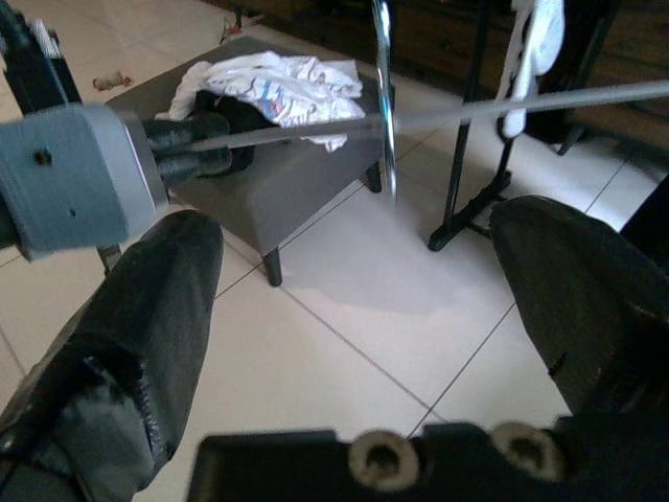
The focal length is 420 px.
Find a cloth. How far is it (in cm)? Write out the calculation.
Location: (296, 89)
Endpoints: (181, 82), (360, 95)
Apparent span = sqrt((360 - 181)**2 + (95 - 82)**2) = 179 px
Real span ~ 38.7 cm
Distance = focal length * real span / apparent span = 420 * 38.7 / 179 = 90.8 cm
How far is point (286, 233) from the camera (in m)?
0.92
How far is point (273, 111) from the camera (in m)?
0.83
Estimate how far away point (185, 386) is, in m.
0.07
